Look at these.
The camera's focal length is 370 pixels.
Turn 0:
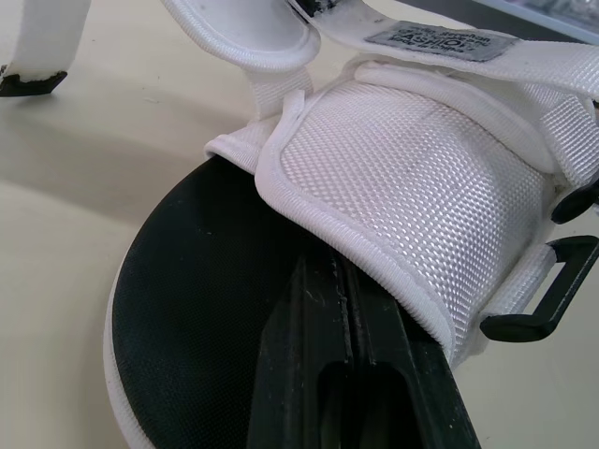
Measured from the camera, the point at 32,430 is 8 centimeters away.
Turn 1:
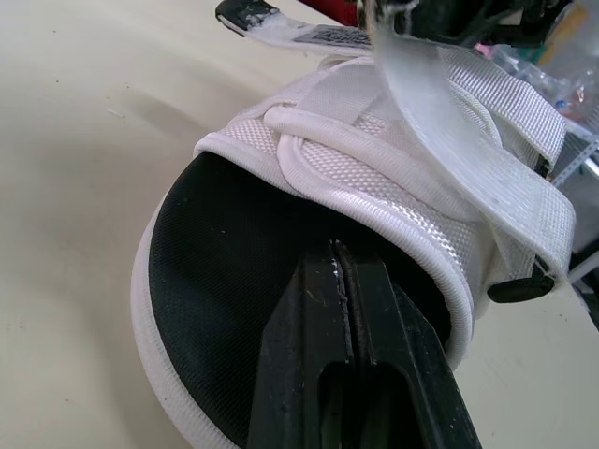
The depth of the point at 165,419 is 8 centimeters.
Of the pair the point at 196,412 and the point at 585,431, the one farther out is the point at 585,431.
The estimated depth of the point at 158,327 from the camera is 9 centimeters.
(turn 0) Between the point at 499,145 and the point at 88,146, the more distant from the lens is the point at 88,146.
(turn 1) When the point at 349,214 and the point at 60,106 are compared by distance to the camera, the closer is the point at 349,214.
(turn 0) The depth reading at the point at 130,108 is 16 centimeters.
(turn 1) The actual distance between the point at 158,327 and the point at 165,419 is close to 2 centimeters.
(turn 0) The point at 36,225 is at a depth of 11 centimeters.
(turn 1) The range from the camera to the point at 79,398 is 8 centimeters.
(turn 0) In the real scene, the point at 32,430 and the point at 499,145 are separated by 13 centimeters, point to point.
